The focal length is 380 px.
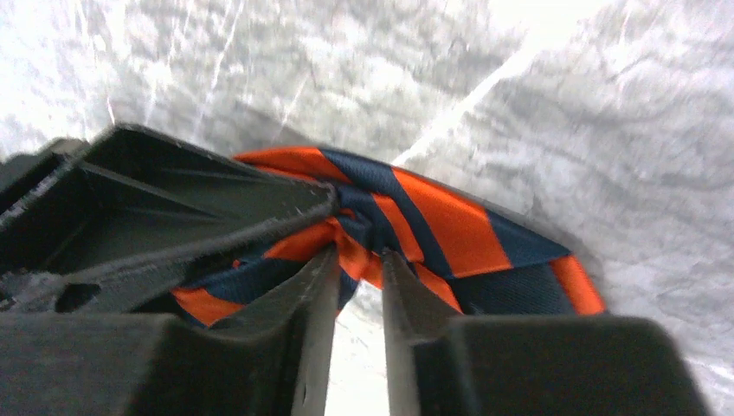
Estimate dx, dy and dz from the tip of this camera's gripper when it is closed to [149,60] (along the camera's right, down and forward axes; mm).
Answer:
(-97, -85, 21)

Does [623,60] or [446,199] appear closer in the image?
[623,60]

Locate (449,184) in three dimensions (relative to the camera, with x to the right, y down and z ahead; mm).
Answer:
(25, -7, 123)

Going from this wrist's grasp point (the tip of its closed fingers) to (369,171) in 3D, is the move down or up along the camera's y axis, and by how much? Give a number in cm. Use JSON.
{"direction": "up", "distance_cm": 3.1}

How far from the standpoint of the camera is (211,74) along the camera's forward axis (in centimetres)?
15.4

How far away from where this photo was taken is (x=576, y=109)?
9.2cm

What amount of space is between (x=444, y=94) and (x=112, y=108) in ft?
0.667

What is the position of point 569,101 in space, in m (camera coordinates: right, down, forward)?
(0.048, -0.026, 0.092)

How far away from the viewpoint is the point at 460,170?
0.118m

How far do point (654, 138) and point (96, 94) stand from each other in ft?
0.870

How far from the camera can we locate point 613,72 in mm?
84

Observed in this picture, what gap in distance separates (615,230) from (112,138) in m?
0.160

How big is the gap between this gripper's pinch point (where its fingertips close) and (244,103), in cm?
7.7

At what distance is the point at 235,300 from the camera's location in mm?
124

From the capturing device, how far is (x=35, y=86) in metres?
0.254

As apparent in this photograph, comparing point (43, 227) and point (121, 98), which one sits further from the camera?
point (121, 98)

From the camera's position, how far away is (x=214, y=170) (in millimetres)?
137

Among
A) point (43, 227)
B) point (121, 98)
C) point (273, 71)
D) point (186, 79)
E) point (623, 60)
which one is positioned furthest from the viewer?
point (121, 98)

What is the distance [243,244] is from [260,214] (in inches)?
0.48

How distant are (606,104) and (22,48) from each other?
12.56 inches

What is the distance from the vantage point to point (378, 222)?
5.35 inches

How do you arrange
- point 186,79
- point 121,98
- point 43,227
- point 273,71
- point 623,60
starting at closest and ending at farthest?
point 623,60, point 43,227, point 273,71, point 186,79, point 121,98

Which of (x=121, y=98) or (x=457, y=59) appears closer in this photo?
(x=457, y=59)

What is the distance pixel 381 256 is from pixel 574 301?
0.066 meters

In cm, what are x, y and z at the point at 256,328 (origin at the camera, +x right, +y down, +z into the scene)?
(-2.2, 2.3, 7.2)

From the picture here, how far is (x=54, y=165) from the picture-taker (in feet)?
0.402

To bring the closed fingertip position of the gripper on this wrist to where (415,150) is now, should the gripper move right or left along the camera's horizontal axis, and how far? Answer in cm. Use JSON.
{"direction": "right", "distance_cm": 1.9}
